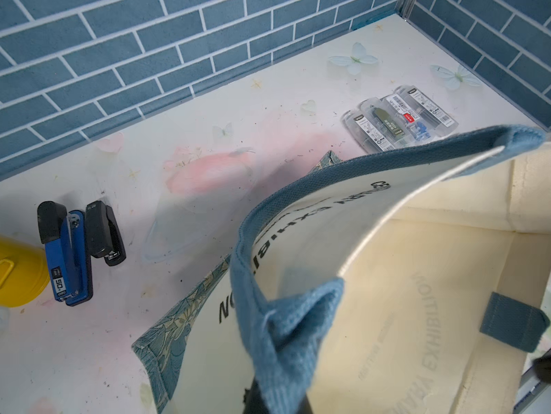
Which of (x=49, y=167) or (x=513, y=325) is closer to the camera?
(x=513, y=325)

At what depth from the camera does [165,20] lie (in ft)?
1.480

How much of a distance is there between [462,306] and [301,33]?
647 mm

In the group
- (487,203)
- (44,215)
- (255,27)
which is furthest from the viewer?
(255,27)

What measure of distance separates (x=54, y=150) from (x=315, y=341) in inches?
26.33

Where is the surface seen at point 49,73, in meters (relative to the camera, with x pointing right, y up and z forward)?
(-0.391, 0.216, 0.417)

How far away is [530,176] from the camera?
0.173m

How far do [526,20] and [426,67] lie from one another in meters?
0.193

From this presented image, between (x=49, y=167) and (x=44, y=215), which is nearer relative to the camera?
(x=44, y=215)

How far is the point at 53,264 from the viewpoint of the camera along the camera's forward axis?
1.112 feet

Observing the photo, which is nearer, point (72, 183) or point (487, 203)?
point (487, 203)

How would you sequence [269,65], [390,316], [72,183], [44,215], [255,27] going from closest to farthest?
[390,316], [44,215], [72,183], [255,27], [269,65]

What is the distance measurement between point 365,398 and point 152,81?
0.631 metres

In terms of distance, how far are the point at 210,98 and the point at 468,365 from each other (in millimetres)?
599

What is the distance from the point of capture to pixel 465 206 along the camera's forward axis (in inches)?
8.63

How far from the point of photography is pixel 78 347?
1.083ft

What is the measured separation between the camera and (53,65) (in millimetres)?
413

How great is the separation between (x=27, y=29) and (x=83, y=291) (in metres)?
0.382

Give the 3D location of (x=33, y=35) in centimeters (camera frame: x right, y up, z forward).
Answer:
(-37.4, 24.8, 37.7)

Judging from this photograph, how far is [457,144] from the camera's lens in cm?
11.7

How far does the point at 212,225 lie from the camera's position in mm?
410

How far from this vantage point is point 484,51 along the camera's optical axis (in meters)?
0.604

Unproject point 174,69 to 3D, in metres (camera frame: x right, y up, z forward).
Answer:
(-0.217, 0.275, 0.518)
